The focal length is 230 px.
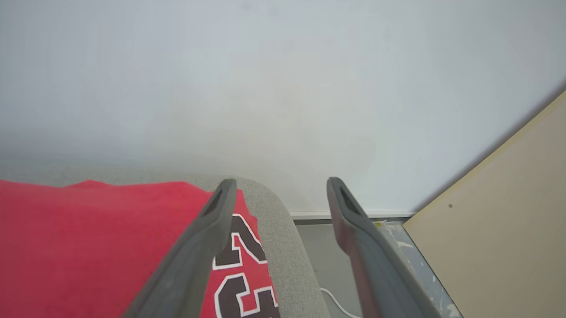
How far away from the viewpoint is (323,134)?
465 mm

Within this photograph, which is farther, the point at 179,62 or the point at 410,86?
the point at 410,86

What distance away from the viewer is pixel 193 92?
1.162 feet

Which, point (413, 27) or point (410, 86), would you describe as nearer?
point (413, 27)

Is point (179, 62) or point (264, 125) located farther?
point (264, 125)

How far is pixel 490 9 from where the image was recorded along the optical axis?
0.379 meters

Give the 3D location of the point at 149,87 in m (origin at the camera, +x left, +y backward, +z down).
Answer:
(0.190, -0.334, -0.102)

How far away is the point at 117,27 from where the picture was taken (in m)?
0.283

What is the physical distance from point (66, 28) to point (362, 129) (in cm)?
48.1

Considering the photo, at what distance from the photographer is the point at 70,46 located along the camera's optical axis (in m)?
0.281

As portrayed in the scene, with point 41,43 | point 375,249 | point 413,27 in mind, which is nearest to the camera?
point 375,249

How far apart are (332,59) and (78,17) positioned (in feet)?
1.091

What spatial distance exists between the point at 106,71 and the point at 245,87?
0.185 meters

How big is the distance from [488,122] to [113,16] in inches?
31.29

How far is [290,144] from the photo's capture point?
462 mm

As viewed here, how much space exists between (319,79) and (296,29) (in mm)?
86

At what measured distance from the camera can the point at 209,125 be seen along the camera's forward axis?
39.3 cm

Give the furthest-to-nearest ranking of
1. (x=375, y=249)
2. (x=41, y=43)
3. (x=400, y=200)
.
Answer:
(x=400, y=200), (x=41, y=43), (x=375, y=249)

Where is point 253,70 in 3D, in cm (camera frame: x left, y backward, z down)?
(4.6, -35.8, -13.3)

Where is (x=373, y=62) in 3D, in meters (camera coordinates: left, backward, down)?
(-0.153, -0.397, -0.164)

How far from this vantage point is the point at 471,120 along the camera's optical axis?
54.9cm

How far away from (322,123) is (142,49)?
1.002 ft

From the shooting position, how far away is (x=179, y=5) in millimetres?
287
